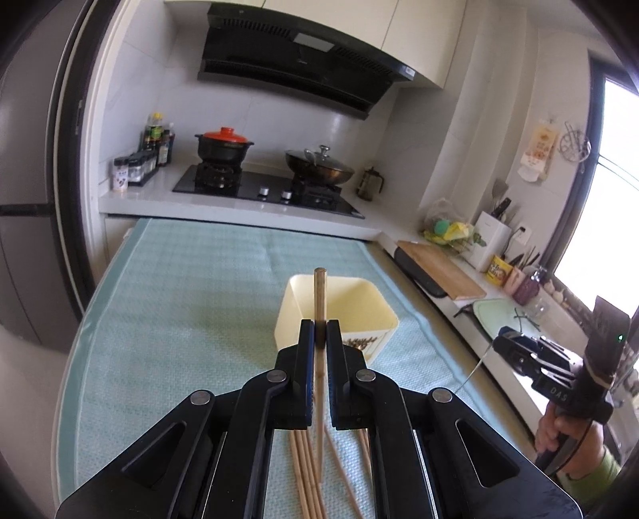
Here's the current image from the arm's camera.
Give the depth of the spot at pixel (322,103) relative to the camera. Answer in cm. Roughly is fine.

about 103cm

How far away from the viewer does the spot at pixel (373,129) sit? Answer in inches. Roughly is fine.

about 49in

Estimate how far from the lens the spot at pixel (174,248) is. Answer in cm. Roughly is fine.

about 54cm

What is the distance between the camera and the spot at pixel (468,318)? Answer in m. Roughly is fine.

about 0.55m

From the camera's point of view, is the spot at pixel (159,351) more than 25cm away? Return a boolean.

true

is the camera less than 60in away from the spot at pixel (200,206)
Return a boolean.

true

